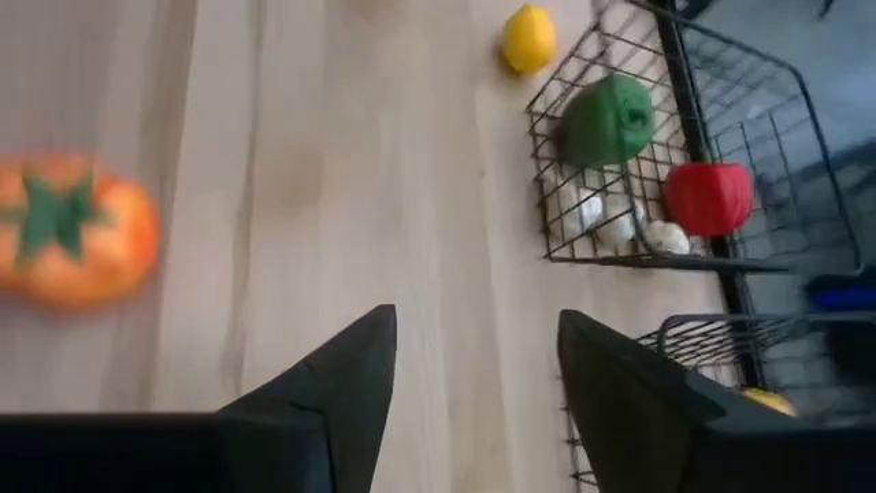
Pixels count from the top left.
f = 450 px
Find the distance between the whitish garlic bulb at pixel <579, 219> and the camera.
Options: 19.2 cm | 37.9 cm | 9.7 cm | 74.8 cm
37.9 cm
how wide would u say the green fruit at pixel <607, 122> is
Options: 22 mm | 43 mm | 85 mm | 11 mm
85 mm
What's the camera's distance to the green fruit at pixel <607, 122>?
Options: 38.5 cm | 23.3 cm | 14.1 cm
38.5 cm
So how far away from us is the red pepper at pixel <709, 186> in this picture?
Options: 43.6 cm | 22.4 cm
43.6 cm
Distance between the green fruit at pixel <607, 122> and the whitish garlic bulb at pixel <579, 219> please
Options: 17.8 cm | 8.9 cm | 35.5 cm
8.9 cm
